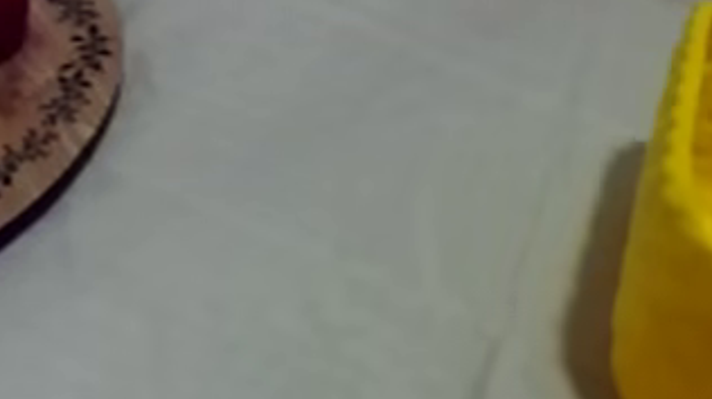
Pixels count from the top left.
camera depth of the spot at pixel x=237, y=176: 0.38 m
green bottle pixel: Not found
